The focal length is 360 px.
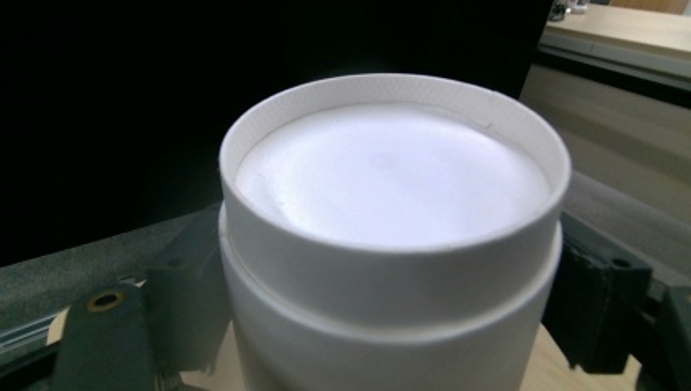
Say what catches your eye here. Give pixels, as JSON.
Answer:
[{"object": "top cup", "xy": [391, 175]}]

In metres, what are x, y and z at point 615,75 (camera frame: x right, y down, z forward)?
(0.668, -0.295, 0.867)

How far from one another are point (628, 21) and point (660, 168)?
597 mm

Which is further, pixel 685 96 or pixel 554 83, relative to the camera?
pixel 554 83

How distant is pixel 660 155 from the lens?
115.8 cm

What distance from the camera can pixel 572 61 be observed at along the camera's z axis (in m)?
0.946

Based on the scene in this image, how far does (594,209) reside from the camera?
5.224 ft

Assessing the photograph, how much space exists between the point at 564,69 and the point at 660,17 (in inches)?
33.72

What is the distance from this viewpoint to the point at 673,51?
3.379 ft

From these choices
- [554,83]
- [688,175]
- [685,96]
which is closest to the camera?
[685,96]

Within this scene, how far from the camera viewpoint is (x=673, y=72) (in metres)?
1.030

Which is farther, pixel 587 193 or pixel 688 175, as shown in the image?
pixel 587 193

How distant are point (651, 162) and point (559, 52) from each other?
0.532 metres

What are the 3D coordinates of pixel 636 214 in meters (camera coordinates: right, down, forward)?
(1.238, 0.082, 1.492)

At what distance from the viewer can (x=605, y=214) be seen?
5.089ft

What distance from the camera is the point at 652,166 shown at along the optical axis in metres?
1.183

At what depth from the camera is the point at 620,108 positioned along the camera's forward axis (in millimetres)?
1222

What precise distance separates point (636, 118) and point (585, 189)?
0.551 metres
